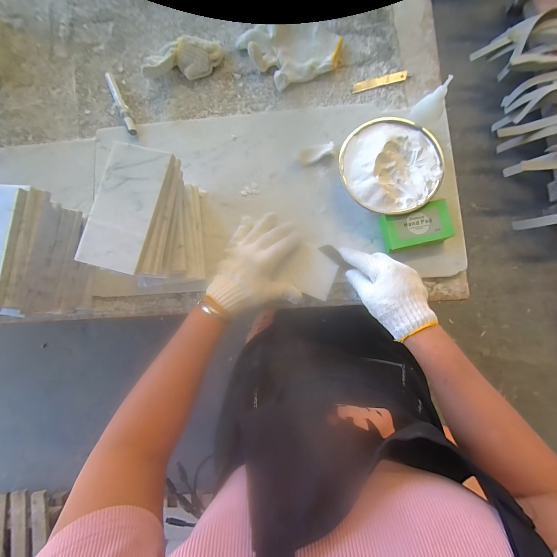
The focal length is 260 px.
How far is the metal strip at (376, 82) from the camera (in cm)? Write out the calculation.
Edges: (352, 88), (407, 74)
True size ~ 9.9 cm
Apparent size = sqrt((407 - 352)**2 + (88 - 74)**2) = 57 px
Depth = focal length * true size / apparent size = 260 * 9.9 / 57 = 45.2 cm
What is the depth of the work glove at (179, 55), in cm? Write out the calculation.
Edges: (147, 57), (221, 61)
True size ~ 13.1 cm
Apparent size = sqrt((221 - 147)**2 + (61 - 57)**2) = 74 px
Depth = focal length * true size / apparent size = 260 * 13.1 / 74 = 46.0 cm
